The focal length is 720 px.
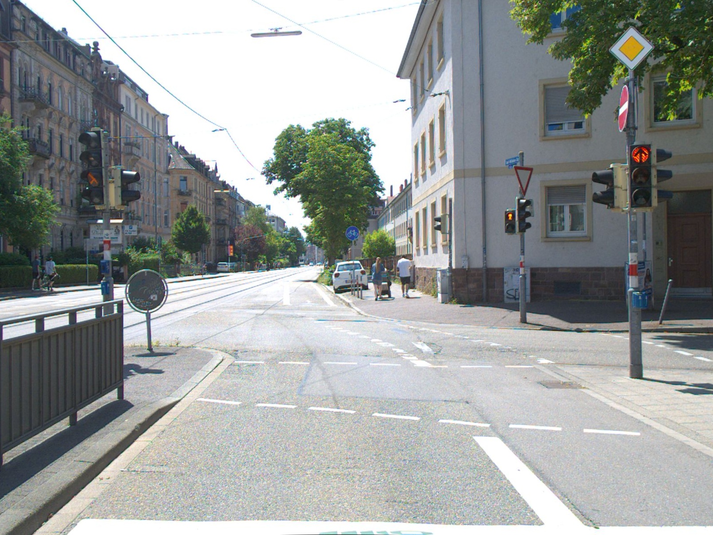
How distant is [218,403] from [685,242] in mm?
18007

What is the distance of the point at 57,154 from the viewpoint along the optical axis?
5773cm

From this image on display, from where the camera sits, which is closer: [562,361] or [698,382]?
[698,382]

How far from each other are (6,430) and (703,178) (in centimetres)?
2066

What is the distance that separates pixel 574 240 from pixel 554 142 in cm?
293

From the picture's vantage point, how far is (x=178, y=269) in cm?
7487

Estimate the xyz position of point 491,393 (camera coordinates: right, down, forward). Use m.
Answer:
(1.64, 1.46, 8.82)

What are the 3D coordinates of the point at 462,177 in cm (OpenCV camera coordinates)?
(341, -277, 2331)

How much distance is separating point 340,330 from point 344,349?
11.0 ft

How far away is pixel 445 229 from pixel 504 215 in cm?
341

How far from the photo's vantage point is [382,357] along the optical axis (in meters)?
11.8

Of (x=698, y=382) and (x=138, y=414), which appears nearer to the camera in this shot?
(x=138, y=414)

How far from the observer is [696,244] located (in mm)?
21584

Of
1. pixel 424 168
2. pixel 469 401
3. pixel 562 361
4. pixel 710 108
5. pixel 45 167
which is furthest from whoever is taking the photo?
pixel 45 167

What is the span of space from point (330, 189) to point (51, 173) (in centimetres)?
2261

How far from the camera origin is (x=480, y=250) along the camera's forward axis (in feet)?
76.1

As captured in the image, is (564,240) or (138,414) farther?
(564,240)

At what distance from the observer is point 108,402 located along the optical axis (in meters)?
7.25

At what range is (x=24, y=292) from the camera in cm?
3714

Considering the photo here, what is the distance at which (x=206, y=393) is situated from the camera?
8489 mm

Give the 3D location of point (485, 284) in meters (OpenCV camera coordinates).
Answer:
(4.12, 0.52, 23.01)

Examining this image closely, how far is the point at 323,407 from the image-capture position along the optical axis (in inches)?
303

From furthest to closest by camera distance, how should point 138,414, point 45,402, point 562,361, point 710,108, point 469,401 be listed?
point 710,108, point 562,361, point 469,401, point 138,414, point 45,402
